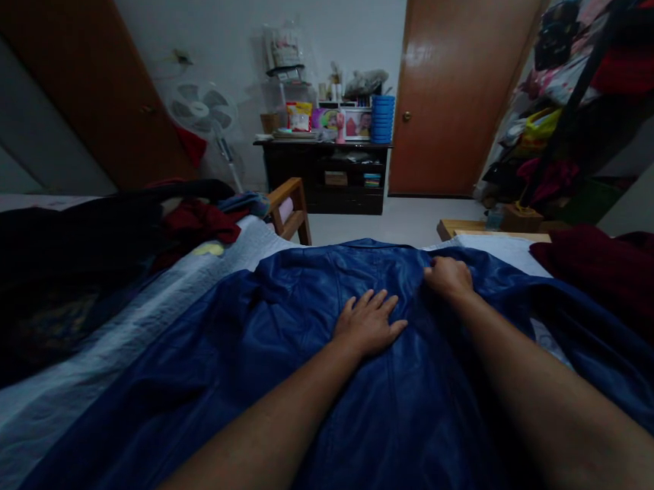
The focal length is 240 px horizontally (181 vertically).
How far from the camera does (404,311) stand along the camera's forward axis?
0.435 meters

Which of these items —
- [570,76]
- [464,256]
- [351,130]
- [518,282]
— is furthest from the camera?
[351,130]

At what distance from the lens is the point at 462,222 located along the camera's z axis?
3.500 feet

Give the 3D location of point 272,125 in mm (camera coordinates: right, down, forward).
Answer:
(-363, -1082, 1620)

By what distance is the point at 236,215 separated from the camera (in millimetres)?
596

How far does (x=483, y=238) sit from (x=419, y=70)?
6.410 feet

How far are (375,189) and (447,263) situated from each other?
4.729ft

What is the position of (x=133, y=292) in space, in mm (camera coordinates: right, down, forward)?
(-267, 87, 390)

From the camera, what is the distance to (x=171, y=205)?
48.5cm

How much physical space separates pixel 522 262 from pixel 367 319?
395 mm

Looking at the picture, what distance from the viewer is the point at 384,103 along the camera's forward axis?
131.0 centimetres

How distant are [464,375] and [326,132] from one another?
1678 millimetres

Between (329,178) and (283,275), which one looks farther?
(329,178)

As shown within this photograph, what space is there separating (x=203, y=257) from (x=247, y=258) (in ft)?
0.386

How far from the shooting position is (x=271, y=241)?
2.187 feet

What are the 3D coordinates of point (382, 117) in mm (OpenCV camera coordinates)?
(340, -1046, 1350)

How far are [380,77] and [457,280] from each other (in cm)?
185.8

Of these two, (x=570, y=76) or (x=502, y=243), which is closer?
(x=502, y=243)

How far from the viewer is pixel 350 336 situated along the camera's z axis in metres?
0.354

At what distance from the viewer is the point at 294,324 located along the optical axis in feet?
1.389

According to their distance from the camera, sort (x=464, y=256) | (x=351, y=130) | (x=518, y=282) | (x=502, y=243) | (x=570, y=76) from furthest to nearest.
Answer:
1. (x=351, y=130)
2. (x=570, y=76)
3. (x=502, y=243)
4. (x=464, y=256)
5. (x=518, y=282)

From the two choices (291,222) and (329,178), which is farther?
(329,178)

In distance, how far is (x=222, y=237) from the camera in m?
0.516
